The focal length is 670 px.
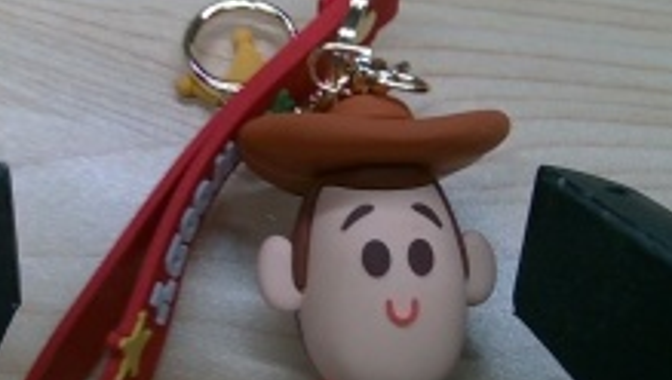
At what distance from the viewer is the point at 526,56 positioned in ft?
0.48

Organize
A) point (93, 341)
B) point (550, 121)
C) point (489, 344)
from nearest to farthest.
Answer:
point (93, 341)
point (489, 344)
point (550, 121)

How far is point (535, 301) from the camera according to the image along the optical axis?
100 mm

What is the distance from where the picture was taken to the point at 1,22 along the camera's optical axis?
0.428ft

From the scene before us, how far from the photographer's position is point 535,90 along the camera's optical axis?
14.2cm

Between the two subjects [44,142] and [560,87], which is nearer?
[44,142]

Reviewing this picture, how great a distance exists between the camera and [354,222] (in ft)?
0.32

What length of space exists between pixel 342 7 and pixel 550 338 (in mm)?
60

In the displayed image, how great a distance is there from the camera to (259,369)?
11.0 centimetres

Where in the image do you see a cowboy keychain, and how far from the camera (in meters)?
(369, 304), 0.095 meters

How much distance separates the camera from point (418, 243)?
0.318 ft

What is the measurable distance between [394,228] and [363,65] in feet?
0.10

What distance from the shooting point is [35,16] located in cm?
13.3

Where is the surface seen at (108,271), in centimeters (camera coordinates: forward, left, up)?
(9.3, 3.3, -1.2)

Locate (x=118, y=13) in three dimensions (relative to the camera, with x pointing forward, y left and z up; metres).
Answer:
(0.136, 0.046, 0.038)

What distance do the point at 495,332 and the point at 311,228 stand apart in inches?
1.59

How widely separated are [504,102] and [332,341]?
67 millimetres

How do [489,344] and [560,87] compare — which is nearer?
[489,344]
